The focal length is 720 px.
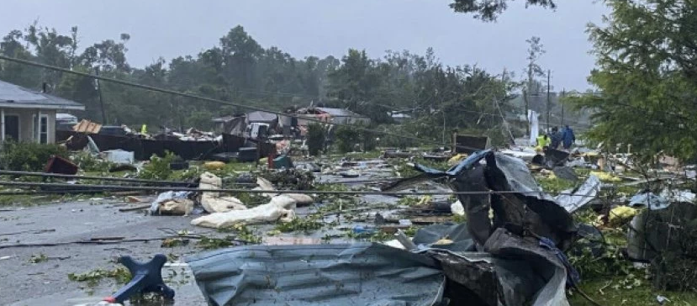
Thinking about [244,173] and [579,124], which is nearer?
[579,124]

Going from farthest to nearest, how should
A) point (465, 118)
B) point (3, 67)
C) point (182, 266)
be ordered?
point (3, 67), point (465, 118), point (182, 266)

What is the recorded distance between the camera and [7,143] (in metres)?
23.7

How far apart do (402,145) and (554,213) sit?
95.7 feet

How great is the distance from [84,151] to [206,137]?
8.11 meters

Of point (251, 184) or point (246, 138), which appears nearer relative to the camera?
point (251, 184)

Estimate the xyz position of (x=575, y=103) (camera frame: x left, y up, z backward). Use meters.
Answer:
(-4.04, 0.87, -12.47)

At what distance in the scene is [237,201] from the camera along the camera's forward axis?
50.5 feet

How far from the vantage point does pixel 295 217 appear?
14.0m

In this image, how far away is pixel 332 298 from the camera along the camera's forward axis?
6.09m

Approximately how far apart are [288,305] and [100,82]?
54557 millimetres

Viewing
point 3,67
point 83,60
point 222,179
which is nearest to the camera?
point 222,179

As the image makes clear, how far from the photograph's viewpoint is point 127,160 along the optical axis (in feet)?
88.9

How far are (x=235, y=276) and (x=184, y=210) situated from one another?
9.78 meters

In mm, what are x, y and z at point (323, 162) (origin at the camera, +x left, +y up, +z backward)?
(948, -368, -27755)

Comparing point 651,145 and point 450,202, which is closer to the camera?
point 651,145

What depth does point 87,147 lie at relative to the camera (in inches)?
1231

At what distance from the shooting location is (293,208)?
1509cm

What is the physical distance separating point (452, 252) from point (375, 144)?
29178mm

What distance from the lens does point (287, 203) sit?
49.2 ft

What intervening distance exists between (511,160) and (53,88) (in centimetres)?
5244

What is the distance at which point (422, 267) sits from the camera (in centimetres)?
654

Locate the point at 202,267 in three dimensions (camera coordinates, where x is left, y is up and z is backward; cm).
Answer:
(113, -89, -572)
